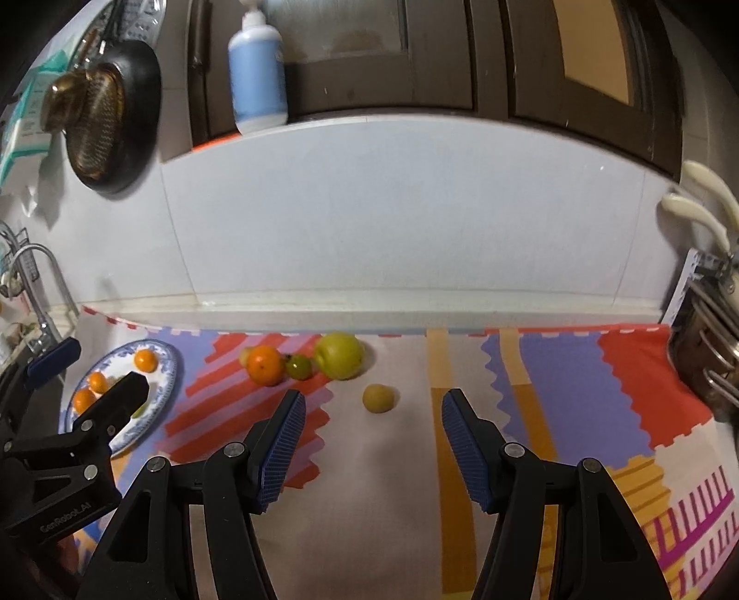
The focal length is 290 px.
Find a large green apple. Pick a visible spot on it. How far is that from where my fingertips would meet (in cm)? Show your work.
Where the fingertips would meet: at (375, 396), depth ≈ 12.9 cm
Large green apple: at (337, 353), depth ≈ 26.5 cm
Forward = object depth − fingertip depth = 26.5 − 12.9 = 13.6 cm
Right of the fingertips ≈ -3.5 cm
Down from the fingertips ≈ -0.3 cm
Total distance = √(forward² + right² + down²) = √(13.6² + (-3.5)² + (-0.3)²) = 14.0 cm
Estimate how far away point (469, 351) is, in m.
0.306
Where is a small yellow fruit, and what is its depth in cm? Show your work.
Location: (378, 399)
Opposite edges: (362, 398), (395, 398)
Size in the image = 395 − 362 = 33 px
Real size ≈ 2.9 cm
Distance = focal length × real size / size in the image = 290 × 2.9 / 33 = 25.5 cm
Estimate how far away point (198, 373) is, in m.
0.297
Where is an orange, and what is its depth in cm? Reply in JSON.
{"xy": [265, 365], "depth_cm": 26.6}
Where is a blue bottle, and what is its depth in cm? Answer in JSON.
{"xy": [260, 105], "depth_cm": 21.0}
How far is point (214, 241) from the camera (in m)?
0.291
